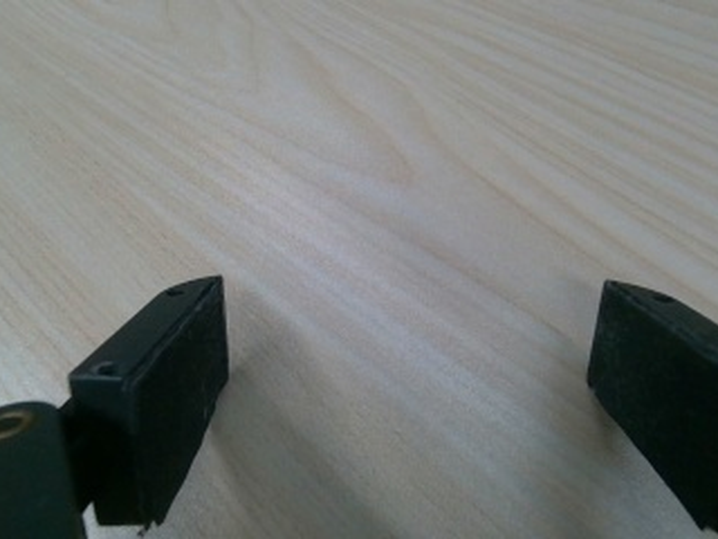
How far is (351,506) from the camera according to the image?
0.304 ft

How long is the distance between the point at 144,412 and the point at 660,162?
0.140 metres

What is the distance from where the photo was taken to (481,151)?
0.136 meters

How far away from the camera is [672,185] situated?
130mm

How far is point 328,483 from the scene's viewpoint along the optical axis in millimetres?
95

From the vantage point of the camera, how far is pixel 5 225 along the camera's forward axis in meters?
0.124

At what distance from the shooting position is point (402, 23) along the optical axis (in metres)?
0.164

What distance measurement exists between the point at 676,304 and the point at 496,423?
0.041 metres

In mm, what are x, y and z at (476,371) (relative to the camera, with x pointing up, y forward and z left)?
(-22, 105, -25)

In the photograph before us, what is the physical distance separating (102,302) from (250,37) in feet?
0.326

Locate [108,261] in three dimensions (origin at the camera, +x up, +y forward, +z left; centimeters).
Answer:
(0.2, 11.9, 6.1)

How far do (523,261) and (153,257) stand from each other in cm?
9.0

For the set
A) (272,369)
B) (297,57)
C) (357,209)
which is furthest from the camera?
(297,57)

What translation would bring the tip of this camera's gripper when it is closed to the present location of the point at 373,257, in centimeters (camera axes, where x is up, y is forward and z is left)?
(0.9, 0.7, 0.6)

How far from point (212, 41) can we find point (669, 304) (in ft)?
0.493

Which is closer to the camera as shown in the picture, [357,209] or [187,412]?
[187,412]

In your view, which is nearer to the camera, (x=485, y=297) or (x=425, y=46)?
(x=485, y=297)

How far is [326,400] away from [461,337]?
33mm

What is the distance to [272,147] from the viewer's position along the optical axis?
0.449 ft

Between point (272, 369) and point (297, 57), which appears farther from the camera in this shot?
point (297, 57)

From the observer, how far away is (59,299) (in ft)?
0.372

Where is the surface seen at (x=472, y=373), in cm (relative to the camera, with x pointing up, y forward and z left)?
(-2.3, 10.5, -2.4)

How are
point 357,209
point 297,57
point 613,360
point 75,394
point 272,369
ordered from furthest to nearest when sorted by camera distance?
1. point 297,57
2. point 357,209
3. point 272,369
4. point 613,360
5. point 75,394

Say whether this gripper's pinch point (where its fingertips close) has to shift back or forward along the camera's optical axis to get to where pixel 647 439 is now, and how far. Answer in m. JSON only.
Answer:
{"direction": "back", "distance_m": 0.037}

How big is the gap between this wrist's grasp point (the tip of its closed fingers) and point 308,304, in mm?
21

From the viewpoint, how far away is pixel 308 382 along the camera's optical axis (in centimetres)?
10.5

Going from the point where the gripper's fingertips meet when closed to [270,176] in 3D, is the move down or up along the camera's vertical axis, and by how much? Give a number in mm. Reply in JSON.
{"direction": "up", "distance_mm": 32}
